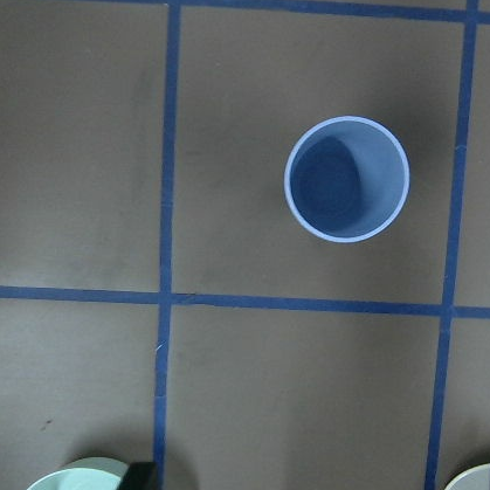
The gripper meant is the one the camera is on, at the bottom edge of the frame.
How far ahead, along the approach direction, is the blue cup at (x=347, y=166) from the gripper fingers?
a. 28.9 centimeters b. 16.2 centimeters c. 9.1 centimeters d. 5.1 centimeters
a
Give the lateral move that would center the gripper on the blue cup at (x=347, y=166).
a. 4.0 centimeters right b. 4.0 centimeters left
a
